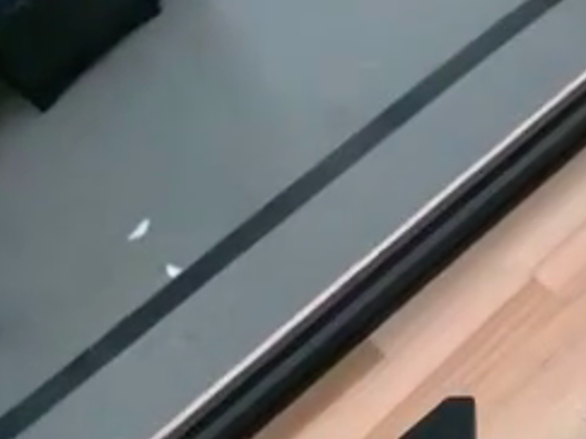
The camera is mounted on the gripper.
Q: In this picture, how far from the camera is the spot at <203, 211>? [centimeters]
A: ~181.2 cm
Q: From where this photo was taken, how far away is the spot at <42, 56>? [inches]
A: ~91.3 in
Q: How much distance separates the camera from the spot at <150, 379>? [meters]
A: ~1.577 m
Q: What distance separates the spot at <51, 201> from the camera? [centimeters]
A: ~207.1 cm
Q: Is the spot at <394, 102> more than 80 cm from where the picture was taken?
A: Yes
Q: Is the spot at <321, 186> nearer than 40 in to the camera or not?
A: No
